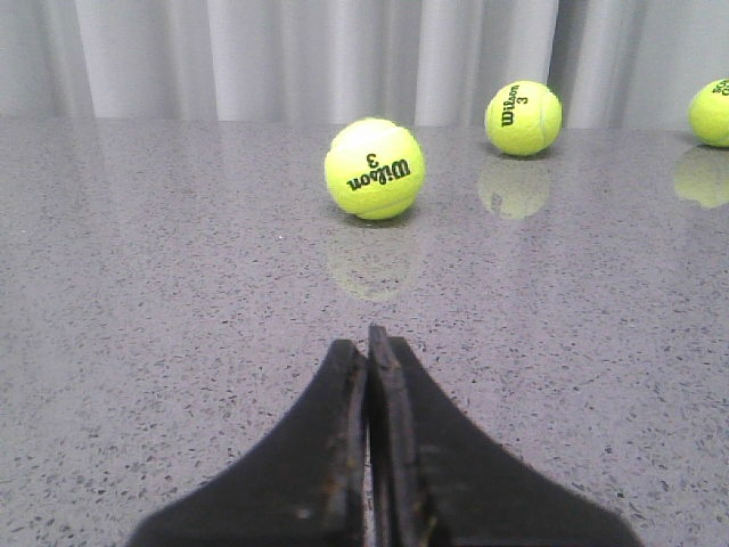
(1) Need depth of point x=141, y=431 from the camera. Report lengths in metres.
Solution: 0.203 m.
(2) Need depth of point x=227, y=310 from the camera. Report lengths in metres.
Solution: 0.276 m.
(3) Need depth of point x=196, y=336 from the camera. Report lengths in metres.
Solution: 0.256 m.
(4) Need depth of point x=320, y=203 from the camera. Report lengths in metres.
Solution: 0.408 m.
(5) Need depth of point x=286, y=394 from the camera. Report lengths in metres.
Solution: 0.220 m.
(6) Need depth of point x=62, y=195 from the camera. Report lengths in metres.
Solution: 0.421 m.
